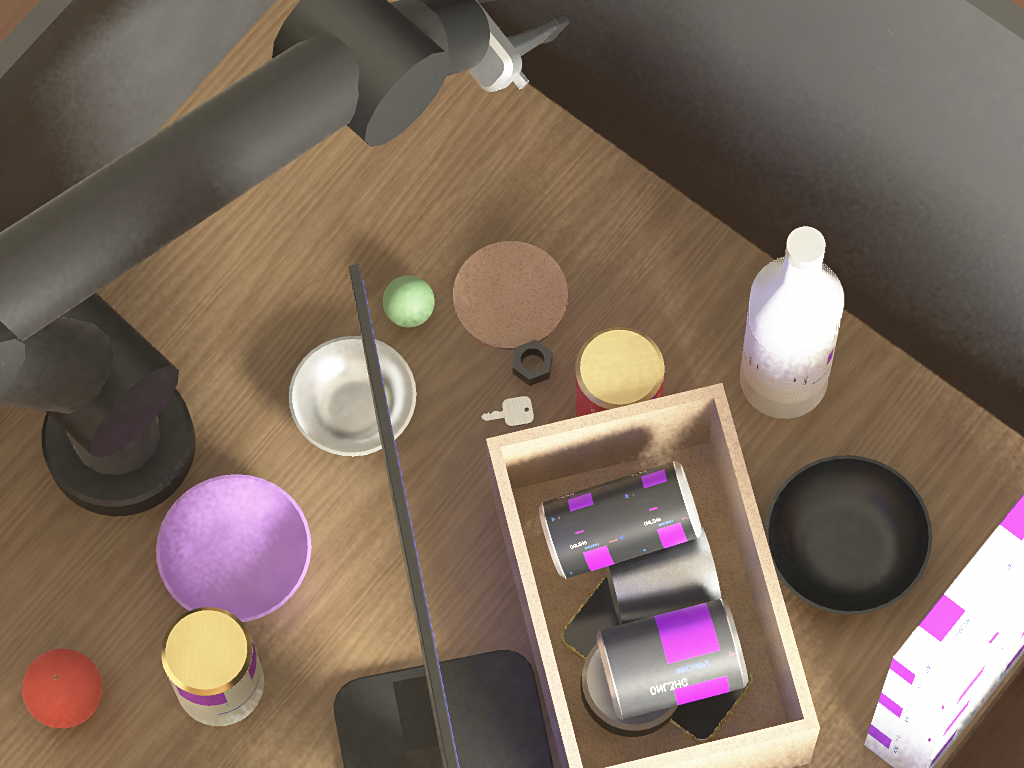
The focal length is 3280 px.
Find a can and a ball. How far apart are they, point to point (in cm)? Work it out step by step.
Can: at (620, 519), depth ≈ 265.8 cm
Ball: at (408, 301), depth ≈ 280.8 cm
Difference in the image plane ≈ 25.3 cm
Depth difference = 280.8 - 265.8 = 15.0 cm
Total distance = sqrt(difference in the image plane^2 + depth difference^2) = sqrt(25.3^2 + 15.0^2) = 29.4 cm
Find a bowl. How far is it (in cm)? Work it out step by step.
Location: (848, 534)
Edges: (771, 556), (927, 512)
Apparent span = sqrt((927 - 771)^2 + (556 - 512)^2) = 162 px
Physical span ≈ 13.6 cm
Distance = focal length * physical span / apparent span = 3280 * 13.6 / 162 = 275.4 cm
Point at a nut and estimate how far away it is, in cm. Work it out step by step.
Location: (528, 351)
Edges: (529, 385), (535, 340)
Apparent span = sqrt((535 - 529)^2 + (385 - 340)^2) = 45 px
Physical span ≈ 4.0 cm
Distance = focal length * physical span / apparent span = 3280 * 4.0 / 45 = 291.6 cm
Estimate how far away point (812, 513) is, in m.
2.776
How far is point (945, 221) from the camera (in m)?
2.736
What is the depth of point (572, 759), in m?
2.591
